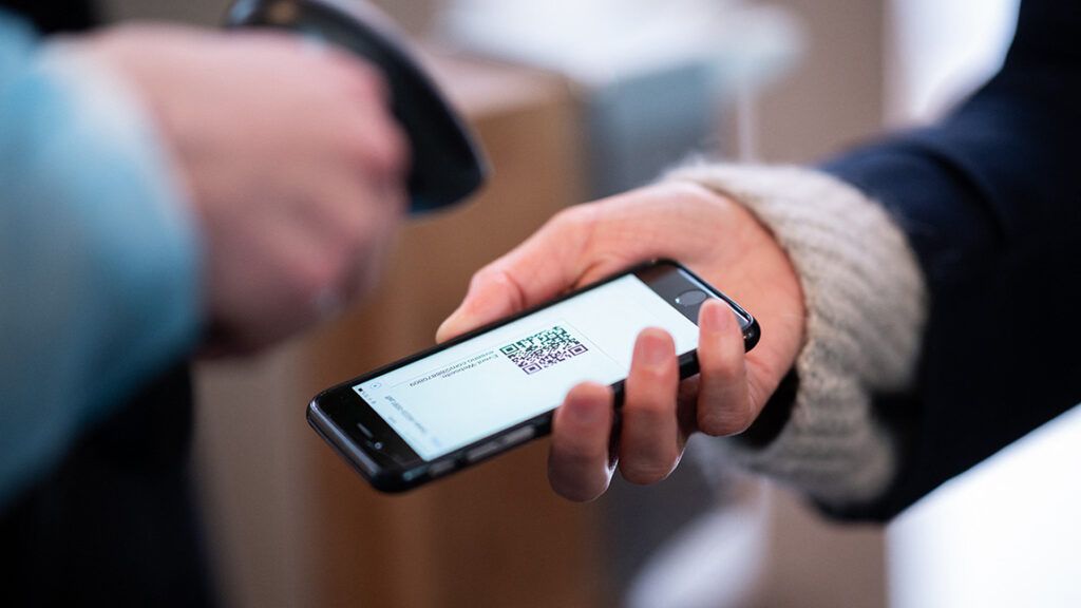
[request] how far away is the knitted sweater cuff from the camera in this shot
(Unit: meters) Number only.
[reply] 0.531
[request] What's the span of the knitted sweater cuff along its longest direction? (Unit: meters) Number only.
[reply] 0.112
